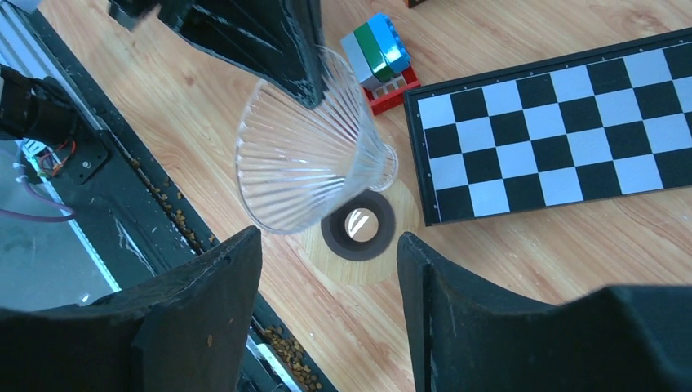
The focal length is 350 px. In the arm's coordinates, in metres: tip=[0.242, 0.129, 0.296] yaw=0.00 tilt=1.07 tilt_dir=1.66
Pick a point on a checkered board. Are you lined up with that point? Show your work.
Checkered board: pixel (553, 132)
Where the gripper would land if lowered vertically: (367, 246)
Gap right in the image ≈ 0.188 m
Gap up in the image ≈ 0.119 m
Image right, in the arm's axes = (cos(yaw), sin(yaw)) = (cos(0.00), sin(0.00)) = (1.000, 0.000)
Image up, in the arm's axes = (-sin(yaw), cos(yaw)) = (0.000, 1.000)
Move = gap right · image right + gap up · image up = 0.188 · (1.000, 0.000) + 0.119 · (0.000, 1.000) = (0.188, 0.119) m
Goal = tip + move = (0.242, 0.129) + (0.188, 0.119) = (0.430, 0.248) m
Length of the move = √(0.188² + 0.119²) = 0.222 m
Lined up (within 0.02 m)? 0.222 ≥ 0.02, so no
